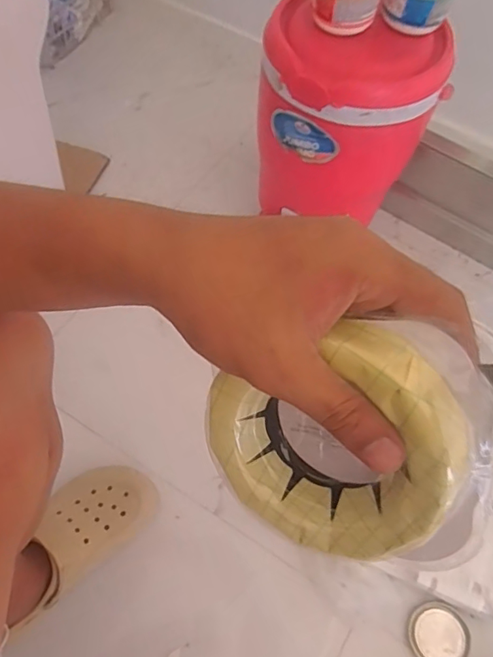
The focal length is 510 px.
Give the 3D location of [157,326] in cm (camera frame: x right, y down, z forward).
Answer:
(-14.9, -0.1, 83.7)

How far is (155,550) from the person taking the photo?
99.1 cm

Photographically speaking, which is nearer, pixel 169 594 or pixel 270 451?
pixel 270 451

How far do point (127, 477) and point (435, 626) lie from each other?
0.43 metres

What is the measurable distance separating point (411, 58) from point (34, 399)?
0.58 metres

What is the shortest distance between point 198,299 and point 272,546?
567 mm

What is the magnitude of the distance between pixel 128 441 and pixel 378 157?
21.14 inches

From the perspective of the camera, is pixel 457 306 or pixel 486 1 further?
pixel 486 1

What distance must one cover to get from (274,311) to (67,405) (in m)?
0.68

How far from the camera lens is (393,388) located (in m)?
0.21

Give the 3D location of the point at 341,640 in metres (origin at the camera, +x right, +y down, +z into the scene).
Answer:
(0.118, 0.392, 0.616)

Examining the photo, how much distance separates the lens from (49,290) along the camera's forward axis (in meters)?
0.23

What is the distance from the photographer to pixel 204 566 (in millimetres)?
976

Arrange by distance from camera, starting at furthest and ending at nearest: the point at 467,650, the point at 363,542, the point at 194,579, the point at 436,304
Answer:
the point at 194,579 > the point at 467,650 > the point at 363,542 > the point at 436,304

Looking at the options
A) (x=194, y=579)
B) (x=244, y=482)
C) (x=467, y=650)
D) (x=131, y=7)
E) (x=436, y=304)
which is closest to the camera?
(x=436, y=304)

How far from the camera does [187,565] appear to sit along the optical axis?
980 millimetres

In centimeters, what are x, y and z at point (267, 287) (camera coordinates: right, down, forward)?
(0.8, -1.5, 19.9)

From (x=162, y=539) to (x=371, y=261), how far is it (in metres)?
0.94

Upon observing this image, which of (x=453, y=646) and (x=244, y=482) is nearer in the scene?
(x=244, y=482)

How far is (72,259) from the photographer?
216 millimetres

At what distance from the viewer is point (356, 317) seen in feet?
0.76

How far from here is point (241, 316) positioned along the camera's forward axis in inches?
7.90

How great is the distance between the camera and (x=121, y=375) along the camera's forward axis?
815mm
